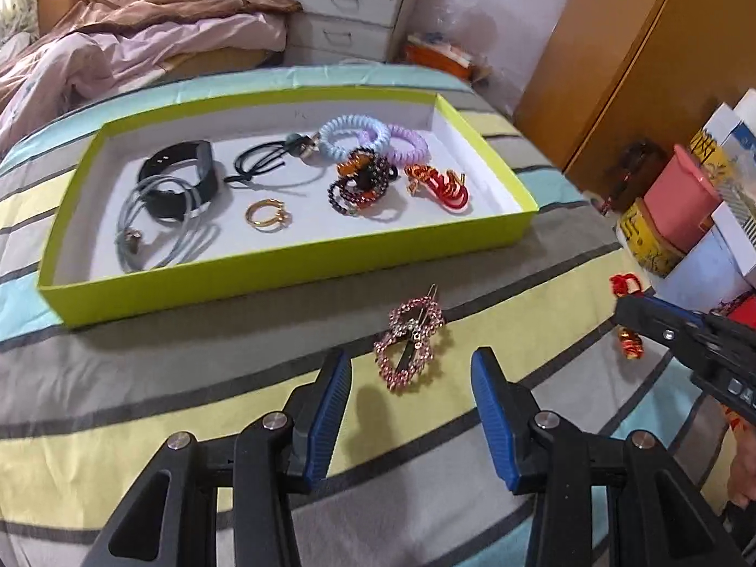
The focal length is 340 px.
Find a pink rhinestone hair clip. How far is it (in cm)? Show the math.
Location: (409, 327)
Opposite edges: (389, 326), (430, 347)
Span in the image = sqrt((430 - 389)^2 + (347 - 326)^2) = 46 px
Actual span ≈ 2.2 cm
Distance = focal length * actual span / span in the image = 340 * 2.2 / 46 = 16.3 cm
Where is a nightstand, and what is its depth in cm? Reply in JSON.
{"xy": [352, 16], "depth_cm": 88.3}
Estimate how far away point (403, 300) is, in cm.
17.0
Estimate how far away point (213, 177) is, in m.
0.161
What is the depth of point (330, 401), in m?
0.089
